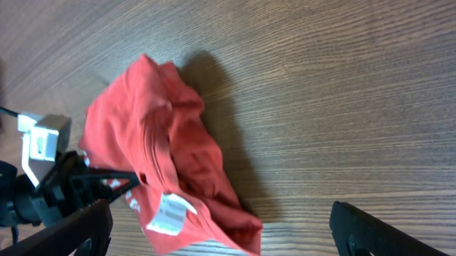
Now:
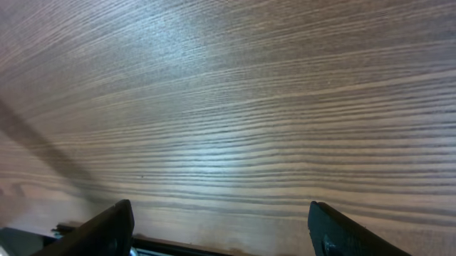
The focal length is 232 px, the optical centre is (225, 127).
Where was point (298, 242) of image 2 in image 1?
out of view
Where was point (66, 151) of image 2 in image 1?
hidden
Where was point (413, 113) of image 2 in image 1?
[417, 223]
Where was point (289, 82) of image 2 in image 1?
[303, 186]
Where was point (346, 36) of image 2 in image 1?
[349, 154]
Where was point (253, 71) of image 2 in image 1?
[271, 173]
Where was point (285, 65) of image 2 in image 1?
[299, 171]
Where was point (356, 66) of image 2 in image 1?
[360, 178]
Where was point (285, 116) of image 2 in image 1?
[300, 214]
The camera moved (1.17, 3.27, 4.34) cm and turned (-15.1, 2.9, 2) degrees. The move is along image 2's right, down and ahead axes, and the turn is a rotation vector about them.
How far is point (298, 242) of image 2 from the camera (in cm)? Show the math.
Match in image 1: out of view, so can't triangulate
Depth by eye ≈ 27.9 cm
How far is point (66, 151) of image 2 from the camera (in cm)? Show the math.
Match in image 1: hidden, so can't triangulate
Depth by eye ≈ 39.9 cm
